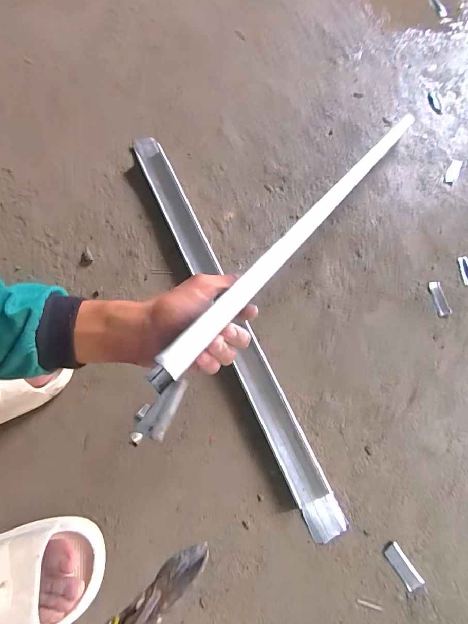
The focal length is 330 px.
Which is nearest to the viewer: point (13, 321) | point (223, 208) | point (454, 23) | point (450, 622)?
point (13, 321)

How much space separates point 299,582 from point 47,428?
389mm

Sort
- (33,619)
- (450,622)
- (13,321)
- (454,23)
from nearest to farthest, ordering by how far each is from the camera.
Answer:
(13,321), (33,619), (450,622), (454,23)

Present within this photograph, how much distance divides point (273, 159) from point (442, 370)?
0.459 metres

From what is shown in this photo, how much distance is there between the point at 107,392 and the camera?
47.2 cm

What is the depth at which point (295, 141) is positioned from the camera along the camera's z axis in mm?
624

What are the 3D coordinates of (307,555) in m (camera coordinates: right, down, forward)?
(0.094, 0.310, 0.407)

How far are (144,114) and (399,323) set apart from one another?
2.071ft

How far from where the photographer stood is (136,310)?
0.856 ft

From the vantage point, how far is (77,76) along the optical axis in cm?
70.4

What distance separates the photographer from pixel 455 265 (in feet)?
1.793

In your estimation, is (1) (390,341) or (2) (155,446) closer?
(2) (155,446)

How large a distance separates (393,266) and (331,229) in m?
0.120

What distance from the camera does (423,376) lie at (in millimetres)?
481

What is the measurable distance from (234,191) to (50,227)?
331 millimetres

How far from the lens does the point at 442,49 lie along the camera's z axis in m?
0.709

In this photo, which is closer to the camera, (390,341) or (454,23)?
(390,341)

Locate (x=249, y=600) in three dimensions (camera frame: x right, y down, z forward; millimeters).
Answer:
(19, 353, 390)

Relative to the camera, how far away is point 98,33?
756 millimetres

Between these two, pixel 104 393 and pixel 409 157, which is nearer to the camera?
pixel 104 393

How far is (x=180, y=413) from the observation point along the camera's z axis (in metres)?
0.463

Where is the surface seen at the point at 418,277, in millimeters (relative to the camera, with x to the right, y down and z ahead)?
(306, -57, 539)

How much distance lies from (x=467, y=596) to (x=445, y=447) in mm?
169
